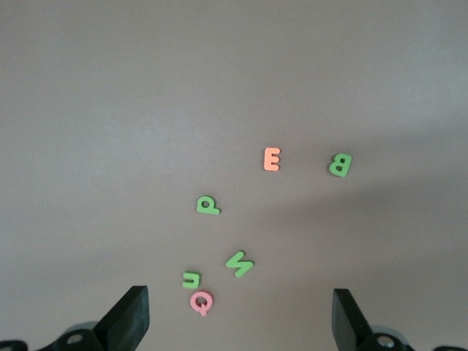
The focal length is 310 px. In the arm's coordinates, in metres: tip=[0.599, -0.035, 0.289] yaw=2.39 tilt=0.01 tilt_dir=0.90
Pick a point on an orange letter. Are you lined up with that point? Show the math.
Orange letter: pixel (269, 160)
Where the gripper would land: (253, 209)
Error right in the picture ≈ 0.024 m
Error up in the picture ≈ 0.072 m
Picture right, in the arm's axes = (cos(yaw), sin(yaw)) = (cos(2.39), sin(2.39)) = (-0.731, 0.683)
Picture up, in the arm's axes = (-sin(yaw), cos(yaw)) = (-0.683, -0.731)
Move = error right × picture right + error up × picture up = 0.024 × (-0.731, 0.683) + 0.072 × (-0.683, -0.731) = (-0.067, -0.036) m
Goal = tip + move = (0.599, -0.035) + (-0.067, -0.036) = (0.532, -0.071) m
Length of the move = √((-0.067)² + (-0.036)²) = 0.076 m
Lined up (within 0.02 m)? 0.076 ≥ 0.02, so no
